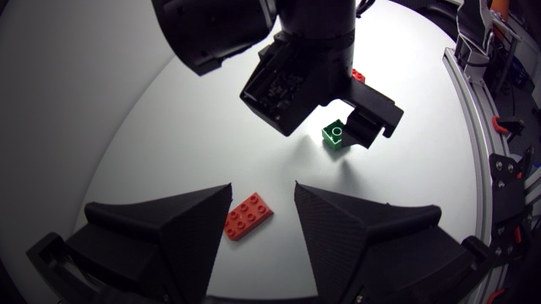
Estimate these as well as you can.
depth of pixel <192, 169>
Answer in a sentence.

The camera sees pixel <192, 169> at a depth of 0.312 m.

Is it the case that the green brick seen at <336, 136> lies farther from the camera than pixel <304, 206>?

yes

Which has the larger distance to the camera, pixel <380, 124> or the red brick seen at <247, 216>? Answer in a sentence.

In terms of distance to the camera, between pixel <380, 124> and the red brick seen at <247, 216> the larger belongs to the red brick seen at <247, 216>.

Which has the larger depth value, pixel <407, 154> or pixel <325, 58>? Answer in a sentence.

In terms of distance to the camera, between pixel <407, 154> and pixel <325, 58> the larger belongs to pixel <407, 154>.

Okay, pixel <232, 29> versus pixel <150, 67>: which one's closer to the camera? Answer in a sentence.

For pixel <232, 29> versus pixel <150, 67>, closer to the camera is pixel <232, 29>.

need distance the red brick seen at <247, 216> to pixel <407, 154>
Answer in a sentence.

The real-world distance between the red brick seen at <247, 216> and pixel <407, 154> is approximately 0.231 m.

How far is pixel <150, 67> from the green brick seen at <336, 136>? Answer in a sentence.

Taking depth into account, pixel <150, 67> and the green brick seen at <336, 136> are 0.678 m apart.

